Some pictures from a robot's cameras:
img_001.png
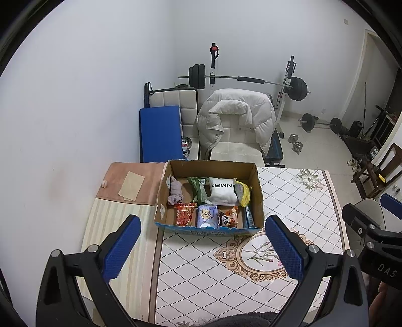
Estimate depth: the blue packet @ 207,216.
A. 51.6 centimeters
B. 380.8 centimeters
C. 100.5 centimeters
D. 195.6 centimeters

A.

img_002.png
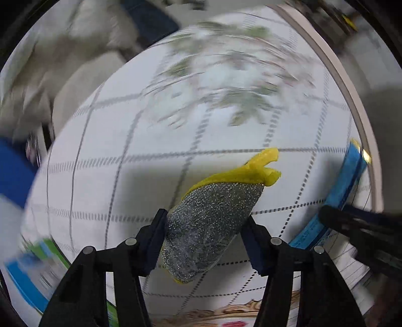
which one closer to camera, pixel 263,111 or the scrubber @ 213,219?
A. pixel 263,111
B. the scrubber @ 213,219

B.

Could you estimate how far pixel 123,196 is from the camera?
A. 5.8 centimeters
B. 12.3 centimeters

B.

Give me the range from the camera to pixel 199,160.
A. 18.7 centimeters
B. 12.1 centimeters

B.

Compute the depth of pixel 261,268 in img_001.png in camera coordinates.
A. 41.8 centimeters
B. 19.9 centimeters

A.

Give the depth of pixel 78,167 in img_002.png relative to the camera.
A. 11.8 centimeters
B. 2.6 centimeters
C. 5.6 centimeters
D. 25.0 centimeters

A.

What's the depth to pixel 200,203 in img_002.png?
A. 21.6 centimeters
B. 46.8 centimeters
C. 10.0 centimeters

C.

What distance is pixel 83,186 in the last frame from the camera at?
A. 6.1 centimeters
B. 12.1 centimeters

B.

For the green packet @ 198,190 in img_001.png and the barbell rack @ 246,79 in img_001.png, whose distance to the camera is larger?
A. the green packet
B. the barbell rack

B.

